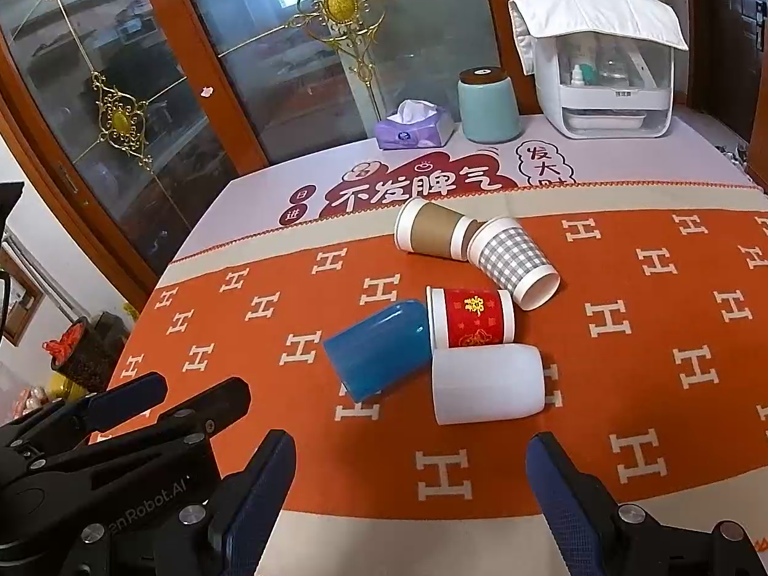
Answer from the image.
Operator: Cropping away the half of the image without the grey checked paper cup located at (x=502, y=248), which half would be kept, left or right?
Robot: right
Operator: Suppose the grey checked paper cup located at (x=502, y=248) and a cup placed at the exact middle of the image trade positions. Which way does the grey checked paper cup located at (x=502, y=248) travel, right or left?
Robot: left
Operator: A gripper starting at the camera moves straight at a fixed speed. Which of the teal canister or the white plastic cup located at (x=487, y=382) takes less time to reach?
Robot: the white plastic cup
Operator: Towing the red paper cup located at (x=463, y=318) and the teal canister away from the lens together, is the red paper cup located at (x=463, y=318) the trailing one?
Robot: yes
